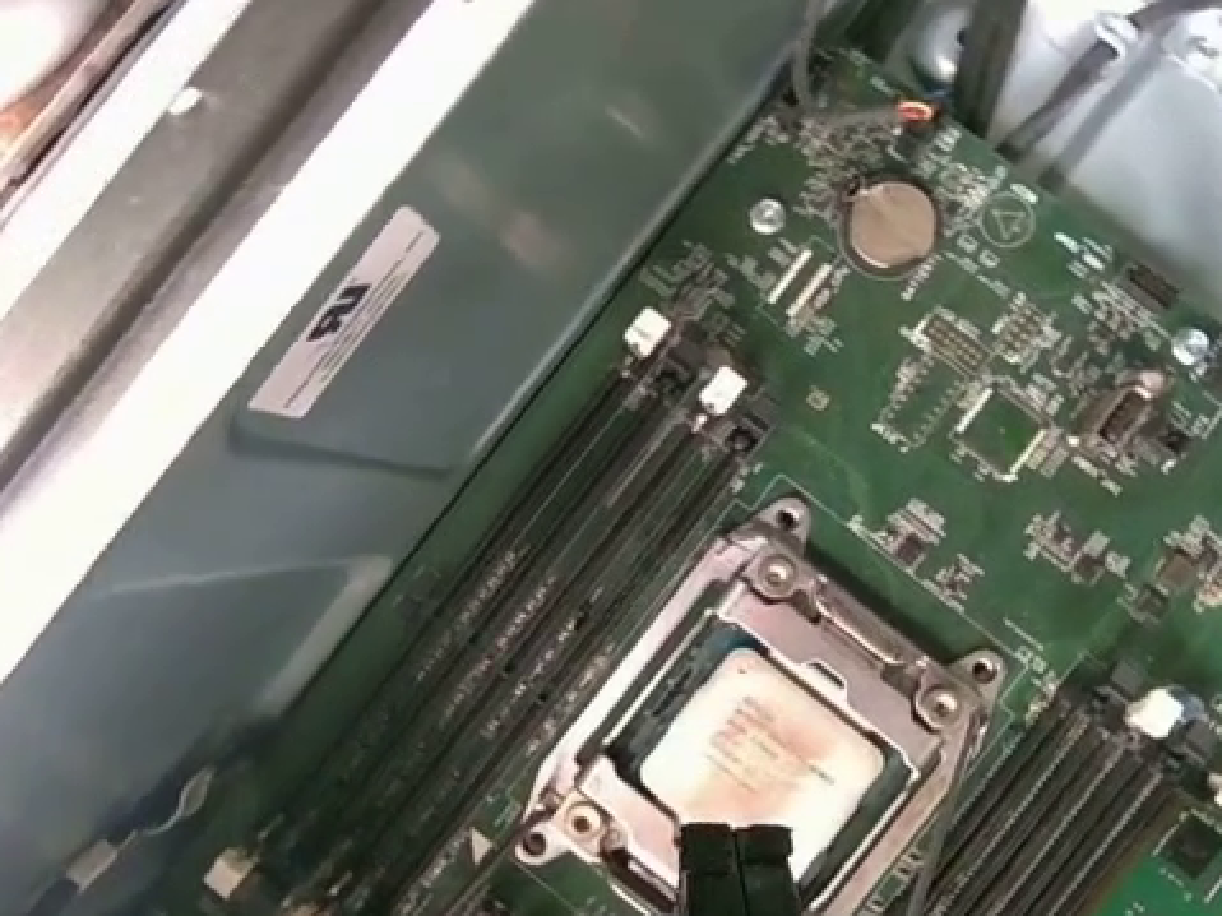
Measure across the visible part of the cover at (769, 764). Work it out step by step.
Actual span ~ 7.6 cm
Edge pixels: (628, 656), (895, 860)
Apparent span = sqrt((895 - 628)**2 + (860 - 656)**2) = 336 px
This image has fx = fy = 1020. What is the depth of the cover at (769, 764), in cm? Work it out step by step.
Depth = focal length * actual span / apparent span = 1020 * 7.6 / 336 = 23.1 cm
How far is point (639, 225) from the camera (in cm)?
22.1
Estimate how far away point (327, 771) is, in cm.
23.0
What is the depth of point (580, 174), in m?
0.163
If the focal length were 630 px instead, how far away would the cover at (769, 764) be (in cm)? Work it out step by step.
Depth = focal length * actual span / apparent span = 630 * 7.6 / 336 = 14.2 cm
